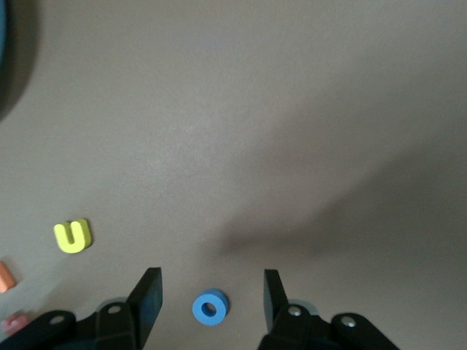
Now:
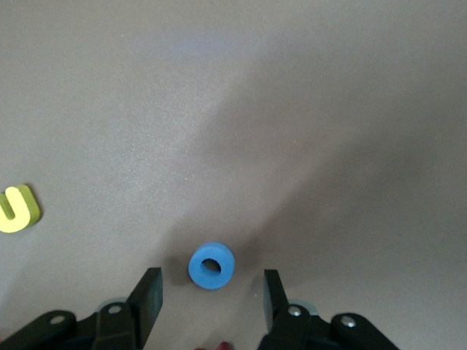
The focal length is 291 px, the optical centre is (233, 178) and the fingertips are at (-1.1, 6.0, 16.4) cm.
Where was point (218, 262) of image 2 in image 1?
[215, 306]
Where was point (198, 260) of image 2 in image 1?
[200, 302]
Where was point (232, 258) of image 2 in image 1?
[225, 304]
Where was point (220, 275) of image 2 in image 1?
[215, 316]
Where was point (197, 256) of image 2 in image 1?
[200, 299]
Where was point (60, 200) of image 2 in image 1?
[107, 231]
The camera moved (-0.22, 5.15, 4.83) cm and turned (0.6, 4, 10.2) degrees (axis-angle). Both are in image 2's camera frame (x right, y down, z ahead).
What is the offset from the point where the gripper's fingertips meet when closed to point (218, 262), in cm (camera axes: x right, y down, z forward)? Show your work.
Same point in image 1: (215, 306)
Lens distortion: small
Corrected for the turn = (215, 306) rotated by (-0.6, -4, -10.2) degrees = (218, 313)
Shift in y = 313 - 262 = 51 px
Pixels from centre = 313 - 178 = 135 px
Depth = (focal length · move down - pixels from centre · move ahead) / shift = (291 · 5.15 - 135 · 4.83) / 51 = (1498.65 - 652.05) / 51 = 846.6 / 51 = 16.6 cm
Right of the camera = (x - centre x) · depth / focal length = (218 - 233) · 16.6 / 291 = -0.9 cm
Down from the camera = (y - centre y) · depth / focal length = (262 - 178) · 16.6 / 291 = 4.8 cm
Offset = (right, down, depth) - fingertips = (-0.9, 4.8, 16.6) - (-1.1, 6.0, 16.4) = (0.2, -1.2, 0.2) cm
If I closed now, would that point be between the fingertips? maybe
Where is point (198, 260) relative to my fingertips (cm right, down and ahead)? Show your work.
Same point in image 1: (200, 302)
Lens distortion: small
Corrected for the turn = (200, 302) rotated by (-0.6, -4, -10.2) degrees = (202, 312)
Shift in y = 312 - 260 = 52 px
Pixels from centre = 312 - 178 = 134 px
Depth = (focal length · move down - pixels from centre · move ahead) / shift = (291 · 5.15 - 134 · 4.83) / 52 = (1498.65 - 647.22) / 52 = 851.43 / 52 = 16.4 cm
Right of the camera = (x - centre x) · depth / focal length = (198 - 233) · 16.4 / 291 = -2.0 cm
Down from the camera = (y - centre y) · depth / focal length = (260 - 178) · 16.4 / 291 = 4.6 cm
Offset = (right, down, depth) - fingertips = (-2.0, 4.6, 16.4) - (-1.1, 6.0, 16.4) = (-0.9, -1.4, 0.0) cm
If I closed now, would that point be between the fingertips? maybe
